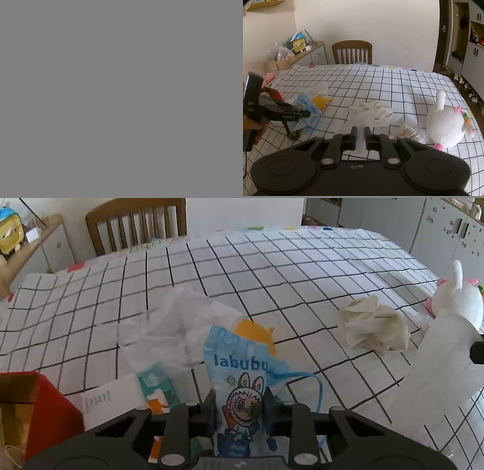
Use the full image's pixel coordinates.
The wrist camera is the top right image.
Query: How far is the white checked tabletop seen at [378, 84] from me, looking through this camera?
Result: 41 centimetres
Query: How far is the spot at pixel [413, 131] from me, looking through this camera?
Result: 22 centimetres
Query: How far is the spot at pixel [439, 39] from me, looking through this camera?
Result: 191 centimetres
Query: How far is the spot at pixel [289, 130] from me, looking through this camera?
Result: 25 centimetres
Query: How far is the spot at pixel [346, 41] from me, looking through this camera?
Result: 99 centimetres
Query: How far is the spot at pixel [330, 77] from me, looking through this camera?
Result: 47 centimetres
